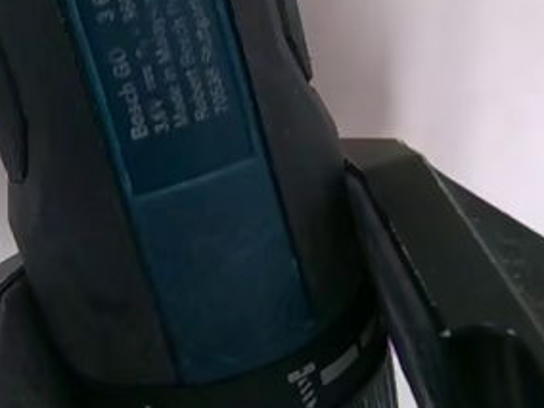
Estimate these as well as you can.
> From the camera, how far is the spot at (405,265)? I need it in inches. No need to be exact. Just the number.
3
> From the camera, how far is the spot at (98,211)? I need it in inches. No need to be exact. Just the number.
3
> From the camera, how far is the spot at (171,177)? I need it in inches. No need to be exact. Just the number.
3
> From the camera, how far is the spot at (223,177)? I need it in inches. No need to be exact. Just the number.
3
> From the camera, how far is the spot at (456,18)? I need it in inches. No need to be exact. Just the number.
4
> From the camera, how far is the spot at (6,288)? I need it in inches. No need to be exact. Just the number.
3
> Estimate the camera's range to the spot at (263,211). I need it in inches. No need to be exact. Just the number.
3
